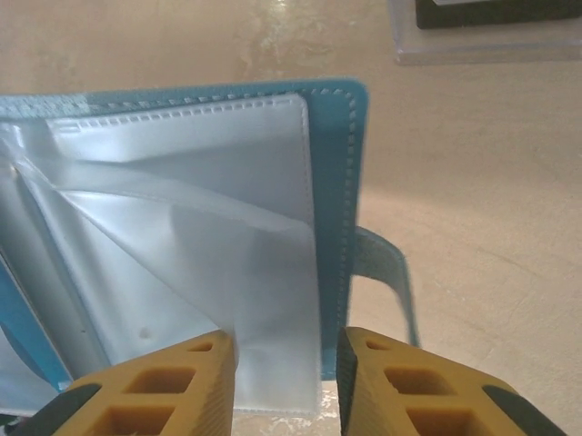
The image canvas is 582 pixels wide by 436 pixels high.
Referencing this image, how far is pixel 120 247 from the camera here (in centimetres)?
8.4

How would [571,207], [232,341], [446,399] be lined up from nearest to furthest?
[446,399]
[232,341]
[571,207]

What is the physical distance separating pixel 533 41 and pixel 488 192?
0.298 feet

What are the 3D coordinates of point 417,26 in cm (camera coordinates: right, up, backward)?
(8.4, 12.3, -23.1)

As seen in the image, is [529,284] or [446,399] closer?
[446,399]

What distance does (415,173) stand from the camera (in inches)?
9.28

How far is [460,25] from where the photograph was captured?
0.22 metres

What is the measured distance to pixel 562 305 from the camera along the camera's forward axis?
0.20 metres

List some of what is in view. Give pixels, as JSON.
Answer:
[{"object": "teal strap", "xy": [386, 272]}]

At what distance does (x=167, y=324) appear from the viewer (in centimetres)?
9.4

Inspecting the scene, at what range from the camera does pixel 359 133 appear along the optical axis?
0.07m

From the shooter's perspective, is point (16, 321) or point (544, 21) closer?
point (16, 321)

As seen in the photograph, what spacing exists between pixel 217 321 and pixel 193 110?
0.05 m

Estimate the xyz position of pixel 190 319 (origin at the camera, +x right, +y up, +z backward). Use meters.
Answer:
(-0.025, -0.027, -0.093)

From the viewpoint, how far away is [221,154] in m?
0.07

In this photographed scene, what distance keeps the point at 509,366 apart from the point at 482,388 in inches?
7.13

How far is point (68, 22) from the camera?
0.43 metres

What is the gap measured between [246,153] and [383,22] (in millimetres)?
228
